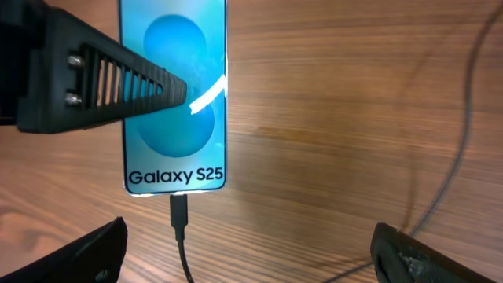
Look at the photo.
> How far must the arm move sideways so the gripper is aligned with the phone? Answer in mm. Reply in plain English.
Taken left-right from the claw, the phone is located 49 millimeters to the left.
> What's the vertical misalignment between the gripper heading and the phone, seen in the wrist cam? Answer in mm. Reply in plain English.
The TCP, moving up or down in the tool frame to center on the phone, needs to go 68 millimeters up.
